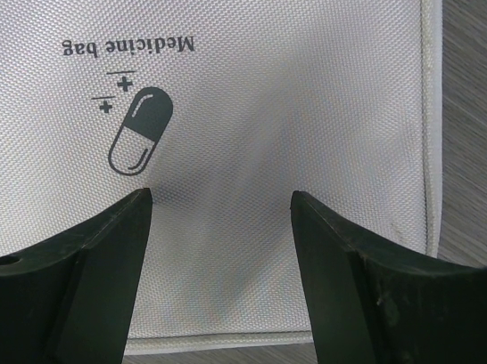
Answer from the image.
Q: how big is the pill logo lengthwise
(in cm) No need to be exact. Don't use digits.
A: four centimetres
